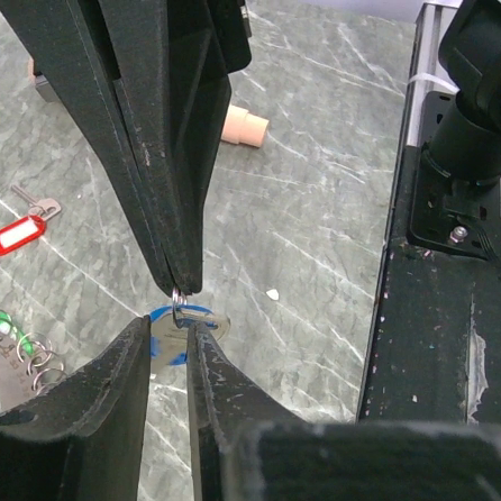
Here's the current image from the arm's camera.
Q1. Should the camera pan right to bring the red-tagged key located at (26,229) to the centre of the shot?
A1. no

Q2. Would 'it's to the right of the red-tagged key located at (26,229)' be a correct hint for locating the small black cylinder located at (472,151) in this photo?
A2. yes

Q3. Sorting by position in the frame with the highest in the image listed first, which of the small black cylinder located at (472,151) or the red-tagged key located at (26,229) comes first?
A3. the small black cylinder

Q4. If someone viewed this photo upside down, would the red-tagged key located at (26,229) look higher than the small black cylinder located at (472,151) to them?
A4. yes

